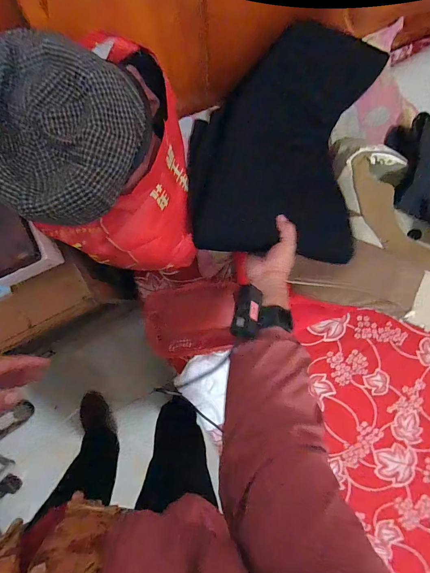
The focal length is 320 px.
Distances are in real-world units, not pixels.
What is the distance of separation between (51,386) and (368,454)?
1219 mm

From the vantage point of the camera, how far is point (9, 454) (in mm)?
1258

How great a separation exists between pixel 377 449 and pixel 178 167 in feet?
2.62

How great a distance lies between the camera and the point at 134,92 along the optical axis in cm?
41.4

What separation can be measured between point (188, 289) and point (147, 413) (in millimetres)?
753

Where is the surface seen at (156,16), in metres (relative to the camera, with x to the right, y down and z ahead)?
(-0.087, -0.401, 0.481)

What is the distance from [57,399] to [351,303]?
1.27m

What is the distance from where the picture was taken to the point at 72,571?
22.1 centimetres

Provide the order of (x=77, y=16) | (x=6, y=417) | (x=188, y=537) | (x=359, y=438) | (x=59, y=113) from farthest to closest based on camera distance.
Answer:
(x=6, y=417), (x=359, y=438), (x=77, y=16), (x=59, y=113), (x=188, y=537)

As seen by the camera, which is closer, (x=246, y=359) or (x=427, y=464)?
(x=246, y=359)

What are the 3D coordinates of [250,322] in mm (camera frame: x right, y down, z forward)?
(48, 49, 436)

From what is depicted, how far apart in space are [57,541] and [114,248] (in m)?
0.41

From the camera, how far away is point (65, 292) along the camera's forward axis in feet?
2.64

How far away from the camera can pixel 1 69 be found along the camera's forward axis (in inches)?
15.60

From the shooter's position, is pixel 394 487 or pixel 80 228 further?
pixel 394 487

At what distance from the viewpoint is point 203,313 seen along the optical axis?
2.499 ft

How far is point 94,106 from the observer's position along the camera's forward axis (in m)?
0.38

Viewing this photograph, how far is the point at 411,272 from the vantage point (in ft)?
2.03

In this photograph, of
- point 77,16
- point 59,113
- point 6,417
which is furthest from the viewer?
point 6,417

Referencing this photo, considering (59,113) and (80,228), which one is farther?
(80,228)

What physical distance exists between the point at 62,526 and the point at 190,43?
66.3 centimetres

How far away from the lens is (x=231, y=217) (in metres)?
0.59

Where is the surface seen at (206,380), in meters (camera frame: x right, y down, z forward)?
(-0.019, 0.215, 0.736)
